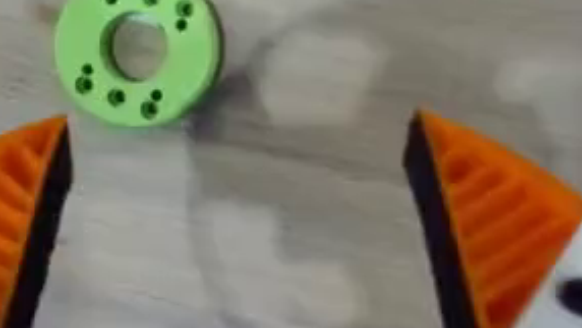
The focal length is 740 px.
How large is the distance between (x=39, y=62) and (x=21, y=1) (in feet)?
0.119

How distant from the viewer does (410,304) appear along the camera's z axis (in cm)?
42.6

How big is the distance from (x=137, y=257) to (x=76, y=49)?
4.84 inches

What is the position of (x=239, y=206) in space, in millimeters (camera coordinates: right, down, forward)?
(-30, 24, 420)

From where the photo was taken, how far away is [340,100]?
16.18 inches

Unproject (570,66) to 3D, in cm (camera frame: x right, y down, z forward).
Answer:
(14.8, -5.3, 40.7)

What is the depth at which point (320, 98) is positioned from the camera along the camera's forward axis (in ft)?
1.348

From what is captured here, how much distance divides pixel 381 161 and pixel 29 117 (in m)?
0.200

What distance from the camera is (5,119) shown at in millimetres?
414

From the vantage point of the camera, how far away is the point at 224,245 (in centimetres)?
42.3

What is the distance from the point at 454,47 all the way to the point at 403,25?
0.030 meters

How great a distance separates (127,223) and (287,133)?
105 mm

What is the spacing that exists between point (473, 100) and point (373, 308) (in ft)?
0.415

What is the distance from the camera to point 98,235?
42.3 cm

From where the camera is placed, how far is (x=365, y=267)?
1.389ft

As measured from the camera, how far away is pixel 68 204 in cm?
42.1

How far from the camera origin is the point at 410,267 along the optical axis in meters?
0.423

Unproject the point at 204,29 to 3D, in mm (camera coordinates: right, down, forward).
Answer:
(-46, -71, 386)
